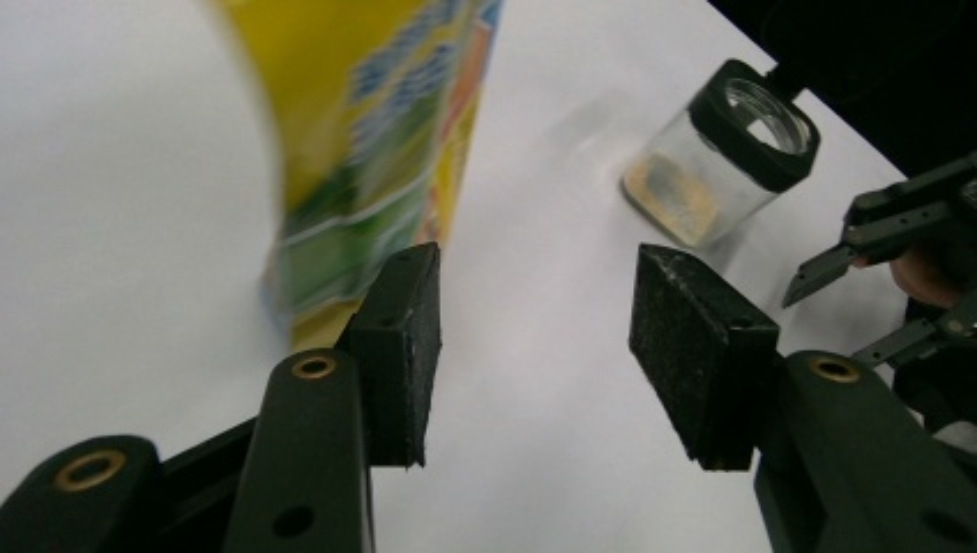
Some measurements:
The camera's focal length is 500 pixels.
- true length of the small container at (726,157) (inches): 4
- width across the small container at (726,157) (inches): 3
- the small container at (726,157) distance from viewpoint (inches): 11
